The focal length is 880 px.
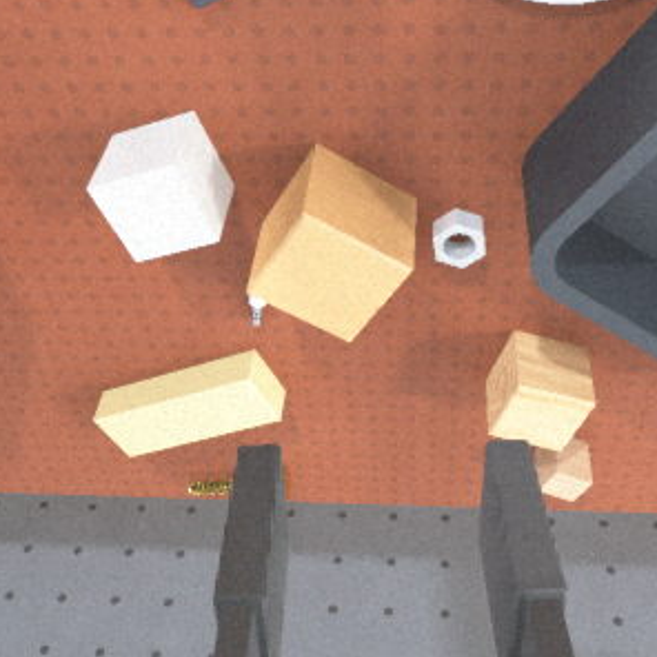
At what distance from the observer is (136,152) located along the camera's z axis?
316 millimetres

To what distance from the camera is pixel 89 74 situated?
317 millimetres

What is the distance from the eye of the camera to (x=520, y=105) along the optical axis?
0.307 m

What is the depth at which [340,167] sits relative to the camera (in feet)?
1.062

